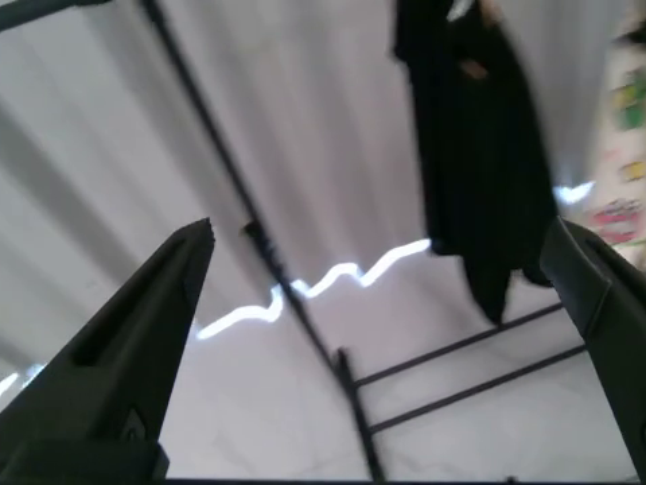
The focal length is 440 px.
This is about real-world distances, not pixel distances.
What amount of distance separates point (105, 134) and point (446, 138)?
781 millimetres

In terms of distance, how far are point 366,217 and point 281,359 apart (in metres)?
0.523

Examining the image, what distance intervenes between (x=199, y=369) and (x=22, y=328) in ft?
1.756

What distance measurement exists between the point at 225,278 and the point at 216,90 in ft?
1.945

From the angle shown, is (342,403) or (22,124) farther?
(342,403)

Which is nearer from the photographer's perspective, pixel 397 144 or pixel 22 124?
pixel 22 124

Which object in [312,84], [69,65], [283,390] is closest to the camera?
[69,65]

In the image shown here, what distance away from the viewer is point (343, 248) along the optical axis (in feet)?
4.784

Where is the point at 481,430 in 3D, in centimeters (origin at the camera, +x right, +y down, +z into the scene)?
(40.7, 48.4, 110.1)

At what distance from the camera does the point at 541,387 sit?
1.129m

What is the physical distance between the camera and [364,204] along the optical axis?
4.521 ft

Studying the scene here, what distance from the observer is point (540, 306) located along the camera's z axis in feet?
4.212

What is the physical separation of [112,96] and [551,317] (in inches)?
50.29

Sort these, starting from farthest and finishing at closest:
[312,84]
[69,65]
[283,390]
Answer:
1. [283,390]
2. [312,84]
3. [69,65]

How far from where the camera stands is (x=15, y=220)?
107.2cm

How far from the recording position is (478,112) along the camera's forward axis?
0.555 meters

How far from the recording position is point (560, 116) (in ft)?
4.332

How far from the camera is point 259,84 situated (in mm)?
1052

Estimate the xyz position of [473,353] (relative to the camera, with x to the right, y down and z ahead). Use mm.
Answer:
(433, 322, 1243)

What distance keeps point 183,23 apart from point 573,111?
3.738ft

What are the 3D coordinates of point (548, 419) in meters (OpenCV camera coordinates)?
(0.571, 0.449, 1.074)

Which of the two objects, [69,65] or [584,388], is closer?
[69,65]

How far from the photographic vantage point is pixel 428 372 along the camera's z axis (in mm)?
1241
